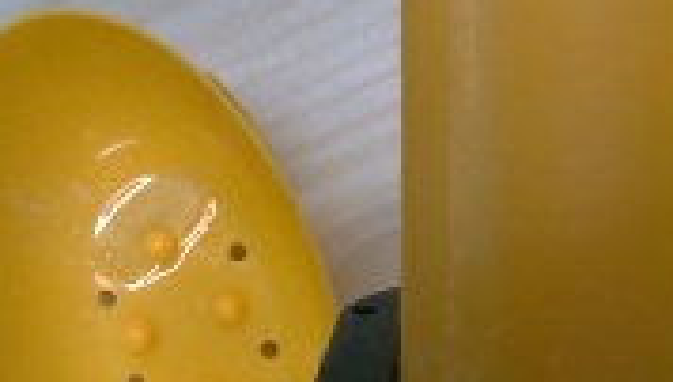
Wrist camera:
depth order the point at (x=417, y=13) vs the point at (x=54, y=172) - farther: the point at (x=54, y=172)
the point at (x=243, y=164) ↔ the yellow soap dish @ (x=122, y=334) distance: 4.7 centimetres
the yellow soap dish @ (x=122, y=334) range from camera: 18.9 centimetres
